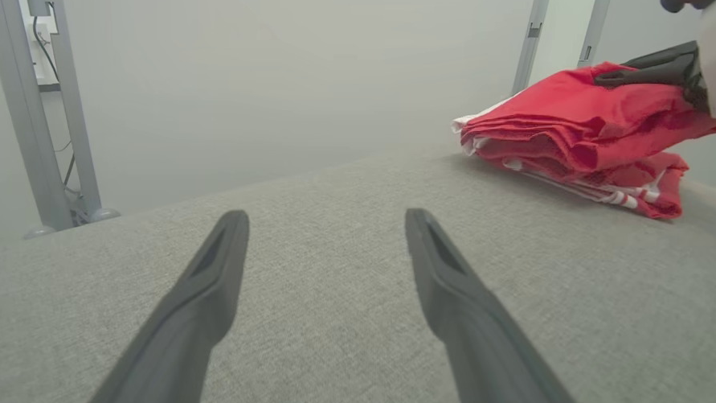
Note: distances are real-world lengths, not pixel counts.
Q: distance point (9, 321) and point (398, 263)
Roughly is fine.
A: 8 inches
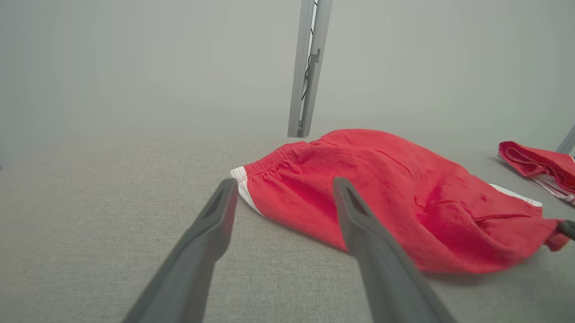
Q: distance point (158, 87) and point (25, 176)
Roughly is fine.
A: 15 inches
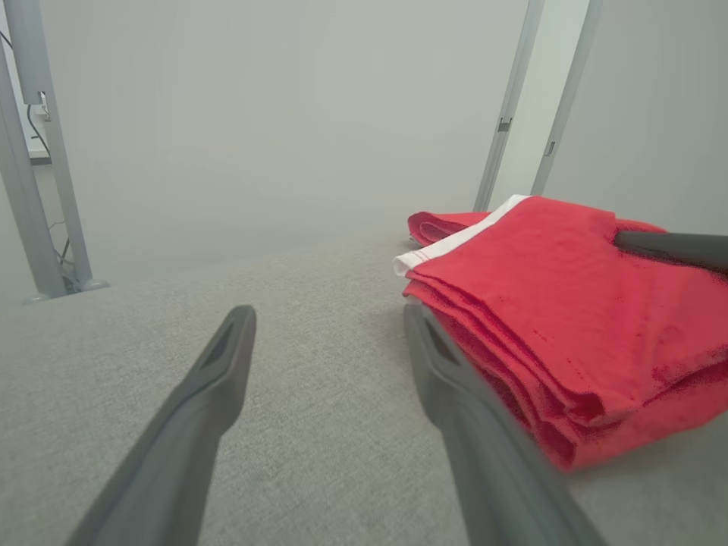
Q: distance point (179, 295) and point (495, 194)
Roughly is fine.
A: 38 inches
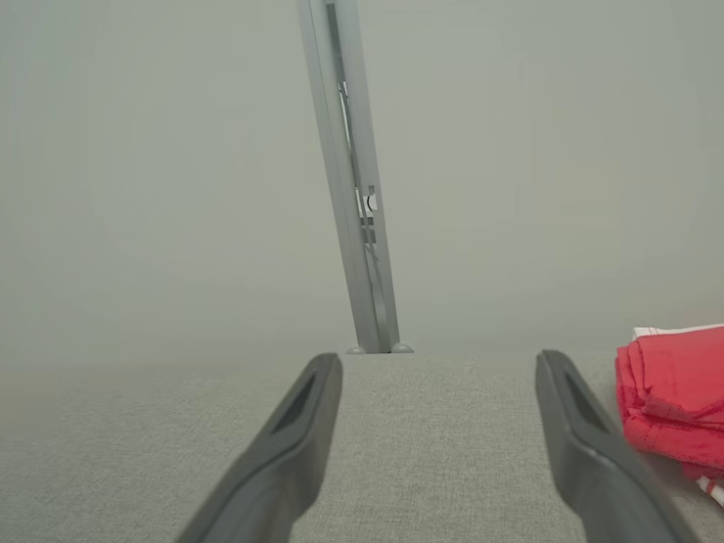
Q: distance point (97, 484) and point (602, 93)
Roughly is fine.
A: 25 inches
